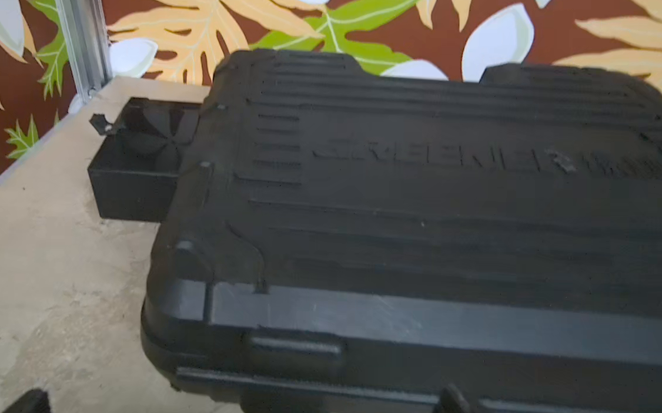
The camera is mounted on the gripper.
Which is at less depth: the spot at pixel (153, 113) or the spot at pixel (427, 401)?
spot at pixel (427, 401)
Need depth of the spot at pixel (234, 191) from the camera. [millimetres] Digits only.
200
Looking at this photo, is the spot at pixel (269, 164) or the spot at pixel (371, 258) farther from where the picture was taken?
spot at pixel (269, 164)
For the spot at pixel (284, 41) and the spot at pixel (316, 373), which is farther from the camera?
spot at pixel (284, 41)
How far from the spot at pixel (371, 258) is the spot at pixel (284, 41) (millimetres)? Digits only.
359
Measure the straight-line distance from the spot at pixel (234, 191) to the spot at pixel (269, 164). [millimetres] Digits only.
31
